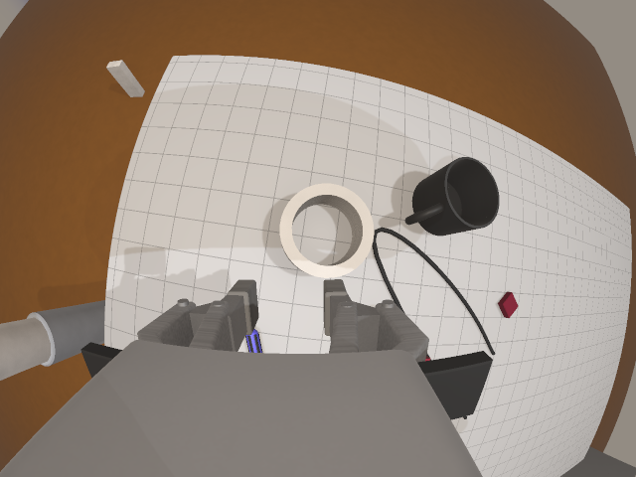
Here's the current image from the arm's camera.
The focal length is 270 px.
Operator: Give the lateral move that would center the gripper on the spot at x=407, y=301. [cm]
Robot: right 13.6 cm
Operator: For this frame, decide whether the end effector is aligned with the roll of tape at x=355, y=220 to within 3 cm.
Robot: no
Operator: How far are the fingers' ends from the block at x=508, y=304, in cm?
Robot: 38.4 cm
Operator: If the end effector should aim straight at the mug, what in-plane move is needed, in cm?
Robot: right 22.7 cm and up 5.5 cm
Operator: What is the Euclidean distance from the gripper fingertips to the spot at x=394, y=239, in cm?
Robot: 24.2 cm
